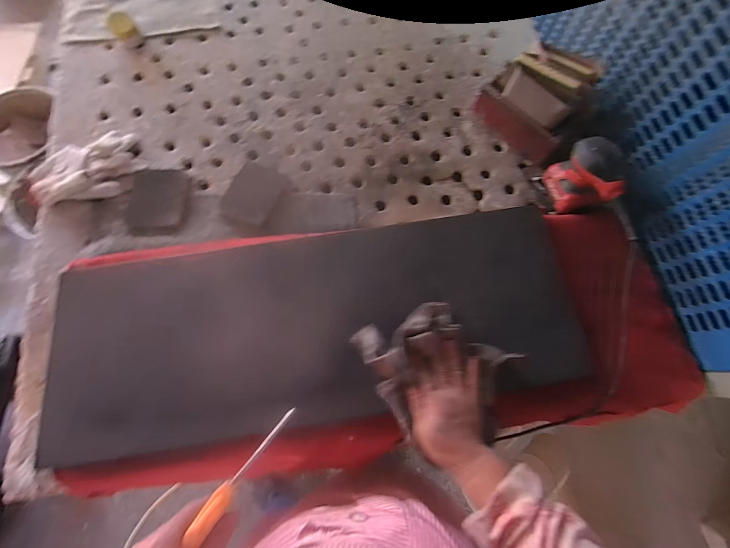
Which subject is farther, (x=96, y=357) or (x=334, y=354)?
(x=334, y=354)

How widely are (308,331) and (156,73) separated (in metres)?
0.679

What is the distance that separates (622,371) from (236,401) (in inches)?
27.45

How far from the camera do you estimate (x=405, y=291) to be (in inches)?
28.63

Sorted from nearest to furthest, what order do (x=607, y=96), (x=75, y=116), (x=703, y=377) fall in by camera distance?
1. (x=703, y=377)
2. (x=607, y=96)
3. (x=75, y=116)

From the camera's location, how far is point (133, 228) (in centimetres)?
61.4

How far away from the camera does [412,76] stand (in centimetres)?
73.6

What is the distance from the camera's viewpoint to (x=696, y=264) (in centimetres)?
50.5

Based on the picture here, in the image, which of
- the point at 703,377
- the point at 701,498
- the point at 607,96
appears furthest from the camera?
the point at 701,498

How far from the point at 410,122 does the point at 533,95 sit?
23.8cm

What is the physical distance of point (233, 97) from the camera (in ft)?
2.329

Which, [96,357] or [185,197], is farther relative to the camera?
[185,197]

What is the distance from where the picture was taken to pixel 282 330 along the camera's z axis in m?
0.737

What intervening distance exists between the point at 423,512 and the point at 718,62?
737mm

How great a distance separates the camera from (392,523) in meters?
0.394

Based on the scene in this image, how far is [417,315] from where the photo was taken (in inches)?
18.84

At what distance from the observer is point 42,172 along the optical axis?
0.632 metres

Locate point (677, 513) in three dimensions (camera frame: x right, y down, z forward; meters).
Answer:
(1.096, 0.841, 1.118)

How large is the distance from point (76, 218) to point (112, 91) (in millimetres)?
307

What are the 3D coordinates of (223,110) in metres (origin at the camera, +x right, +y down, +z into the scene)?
(-0.310, -0.358, 0.697)

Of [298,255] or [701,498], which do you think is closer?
[298,255]

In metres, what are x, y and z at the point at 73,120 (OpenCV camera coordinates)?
(-0.623, -0.328, 0.681)

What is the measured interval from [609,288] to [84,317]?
33.00 inches
